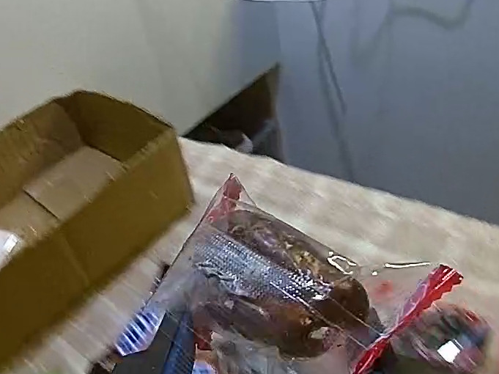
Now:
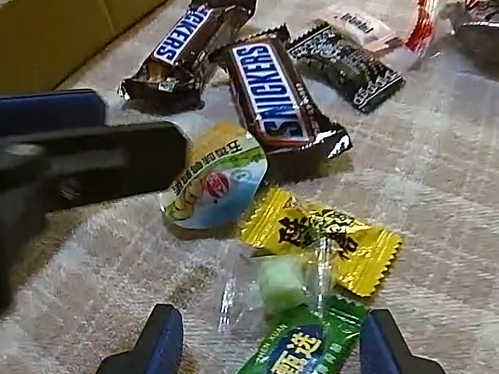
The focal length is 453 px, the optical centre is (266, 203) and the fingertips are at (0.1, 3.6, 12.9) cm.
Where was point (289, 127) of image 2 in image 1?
out of view
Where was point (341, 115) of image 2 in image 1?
out of view
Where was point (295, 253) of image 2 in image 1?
out of view
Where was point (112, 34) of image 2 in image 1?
[87, 285]
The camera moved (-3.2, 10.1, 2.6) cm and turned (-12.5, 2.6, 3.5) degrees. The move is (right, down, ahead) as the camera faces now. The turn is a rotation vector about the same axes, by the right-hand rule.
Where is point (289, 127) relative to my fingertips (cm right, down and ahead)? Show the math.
Same point in image 1: out of view, so can't triangulate
Depth: about 16.5 cm
Right of the camera = (x - centre x) * depth / focal length = (289 - 266) * 16.5 / 453 = 0.8 cm
Down from the camera = (y - centre y) * depth / focal length = (127 - 203) * 16.5 / 453 = -2.8 cm
From the fingertips = (right, down, depth) - fingertips = (0.8, -2.8, 16.5) - (0.1, 3.6, 12.9) = (0.7, -6.4, 3.6) cm
Between the fingers? no
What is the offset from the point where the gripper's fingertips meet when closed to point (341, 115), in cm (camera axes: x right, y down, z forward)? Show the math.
Same point in image 1: out of view, so can't triangulate
Depth: about 18.4 cm
Right of the camera = (x - centre x) * depth / focal length = (341 - 266) * 18.4 / 453 = 3.0 cm
Down from the camera = (y - centre y) * depth / focal length = (115 - 203) * 18.4 / 453 = -3.6 cm
From the fingertips = (right, down, depth) - fingertips = (3.0, -3.6, 18.4) - (0.1, 3.6, 12.9) = (2.9, -7.2, 5.5) cm
Between the fingers? no
